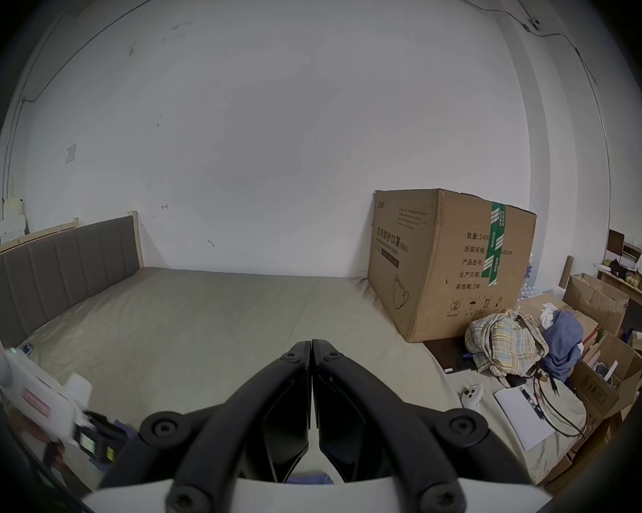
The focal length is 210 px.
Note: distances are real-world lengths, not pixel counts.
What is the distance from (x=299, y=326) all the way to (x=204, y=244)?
80.4cm

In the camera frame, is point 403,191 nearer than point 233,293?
Yes

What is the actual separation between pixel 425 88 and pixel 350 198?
88.2cm

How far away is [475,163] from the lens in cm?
103.7

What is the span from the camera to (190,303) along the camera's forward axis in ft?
2.51

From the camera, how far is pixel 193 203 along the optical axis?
104.7cm

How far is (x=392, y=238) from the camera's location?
85.1cm

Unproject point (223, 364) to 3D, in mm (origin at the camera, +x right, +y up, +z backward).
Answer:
(-265, -299, -486)

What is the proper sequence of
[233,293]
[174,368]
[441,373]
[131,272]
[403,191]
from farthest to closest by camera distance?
[131,272]
[233,293]
[403,191]
[441,373]
[174,368]

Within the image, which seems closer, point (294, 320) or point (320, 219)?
point (294, 320)

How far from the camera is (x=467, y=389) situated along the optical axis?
382 millimetres

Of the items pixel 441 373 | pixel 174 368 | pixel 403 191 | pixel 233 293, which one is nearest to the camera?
pixel 174 368

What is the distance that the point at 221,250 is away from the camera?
1132 millimetres

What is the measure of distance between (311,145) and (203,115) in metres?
0.68

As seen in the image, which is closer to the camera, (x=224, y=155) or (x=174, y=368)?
(x=174, y=368)

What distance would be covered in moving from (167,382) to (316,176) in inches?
42.25

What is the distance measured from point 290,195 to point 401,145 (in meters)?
0.69

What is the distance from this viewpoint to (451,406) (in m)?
0.36

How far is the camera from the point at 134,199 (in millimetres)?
997

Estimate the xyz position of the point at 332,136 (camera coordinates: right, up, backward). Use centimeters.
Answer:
(6.7, 63.7, -98.8)

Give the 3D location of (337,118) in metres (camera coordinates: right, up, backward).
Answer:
(0.092, 0.737, -0.959)

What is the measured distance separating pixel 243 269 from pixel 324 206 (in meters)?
0.59

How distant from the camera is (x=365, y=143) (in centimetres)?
100.6
